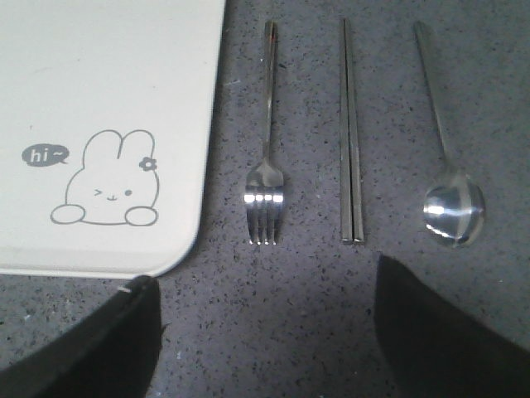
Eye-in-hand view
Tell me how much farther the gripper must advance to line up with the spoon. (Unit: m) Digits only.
0.142

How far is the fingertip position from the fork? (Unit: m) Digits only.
0.151

